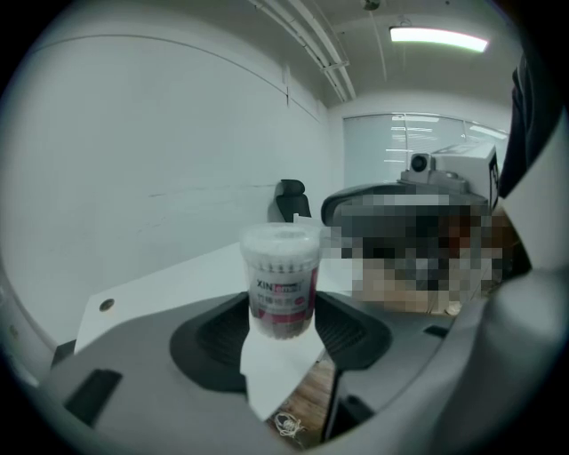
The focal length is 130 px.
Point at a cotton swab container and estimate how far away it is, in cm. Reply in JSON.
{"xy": [281, 253], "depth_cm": 7.5}
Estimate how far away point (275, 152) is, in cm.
117.0
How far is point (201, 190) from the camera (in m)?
0.727
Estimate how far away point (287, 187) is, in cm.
124.1
